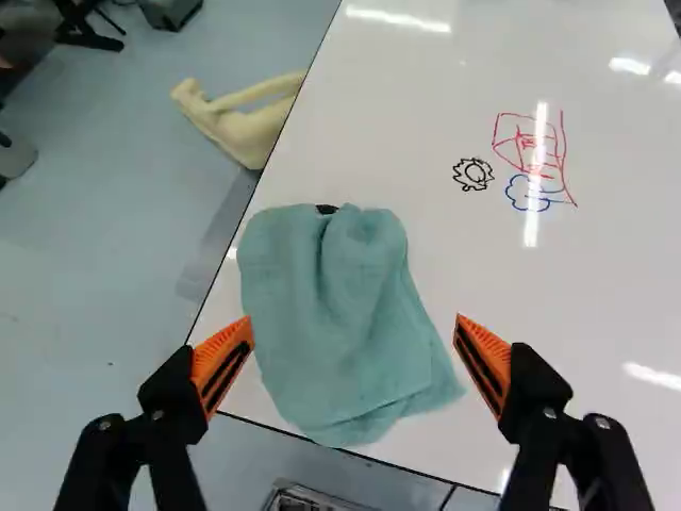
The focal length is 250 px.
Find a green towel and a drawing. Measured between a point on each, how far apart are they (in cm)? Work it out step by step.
Green towel: at (353, 359), depth ≈ 21.5 cm
Drawing: at (471, 170), depth ≈ 31.2 cm
Gap across the image ≈ 24.5 cm
Depth gap = 31.2 - 21.5 = 9.7 cm
Total distance = sqrt(gap across the image^2 + depth gap^2) = sqrt(24.5^2 + 9.7^2) = 26.4 cm
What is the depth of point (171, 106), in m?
1.385
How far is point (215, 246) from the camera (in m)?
1.107
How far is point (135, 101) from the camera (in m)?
1.410
